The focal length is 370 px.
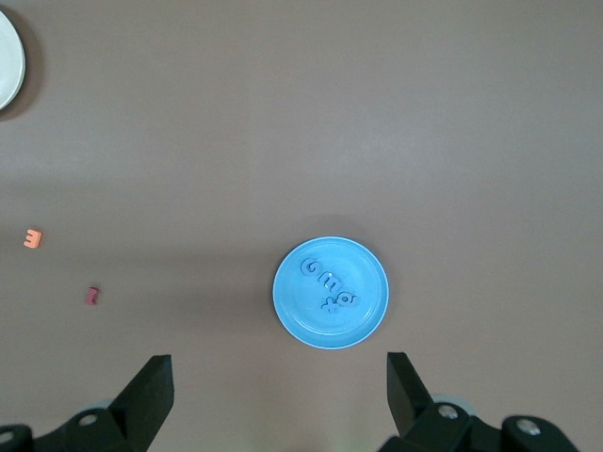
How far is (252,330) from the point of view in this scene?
0.66 metres

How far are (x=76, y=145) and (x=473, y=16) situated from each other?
2.329 feet

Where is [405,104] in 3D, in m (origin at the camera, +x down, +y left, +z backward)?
(-0.208, -0.171, -0.611)

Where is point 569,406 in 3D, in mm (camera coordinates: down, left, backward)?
(323, -479, -652)

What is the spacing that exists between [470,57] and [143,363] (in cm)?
78.7

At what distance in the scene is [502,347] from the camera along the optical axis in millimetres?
646

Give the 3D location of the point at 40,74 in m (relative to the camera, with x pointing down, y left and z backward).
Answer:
(-0.266, 0.457, -0.629)

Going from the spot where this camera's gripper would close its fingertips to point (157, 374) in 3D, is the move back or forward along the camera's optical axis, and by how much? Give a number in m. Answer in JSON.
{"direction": "back", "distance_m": 0.030}

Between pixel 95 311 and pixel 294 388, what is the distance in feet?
1.29

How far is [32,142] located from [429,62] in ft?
2.30

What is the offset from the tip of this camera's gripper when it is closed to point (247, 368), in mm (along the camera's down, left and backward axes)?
(199, 93, -503)

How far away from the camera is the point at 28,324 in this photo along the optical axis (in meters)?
0.67

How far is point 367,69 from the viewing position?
1.993 ft

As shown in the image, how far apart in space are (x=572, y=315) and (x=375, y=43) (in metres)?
0.58

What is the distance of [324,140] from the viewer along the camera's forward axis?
622 mm

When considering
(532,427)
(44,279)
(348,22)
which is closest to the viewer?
(532,427)

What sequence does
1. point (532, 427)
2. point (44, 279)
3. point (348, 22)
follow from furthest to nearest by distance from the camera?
point (44, 279)
point (348, 22)
point (532, 427)

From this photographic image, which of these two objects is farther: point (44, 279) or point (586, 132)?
point (44, 279)

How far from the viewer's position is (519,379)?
65.0cm

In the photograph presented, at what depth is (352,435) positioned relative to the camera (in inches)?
26.48

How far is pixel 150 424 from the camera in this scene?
129mm

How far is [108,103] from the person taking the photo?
0.63m

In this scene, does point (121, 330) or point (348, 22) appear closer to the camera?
point (348, 22)

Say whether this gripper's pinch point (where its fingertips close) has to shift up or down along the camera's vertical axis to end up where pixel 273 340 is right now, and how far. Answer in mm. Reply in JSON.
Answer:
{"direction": "down", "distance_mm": 145}

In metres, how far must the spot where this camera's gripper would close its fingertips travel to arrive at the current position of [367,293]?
0.49

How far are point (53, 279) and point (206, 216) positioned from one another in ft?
1.02
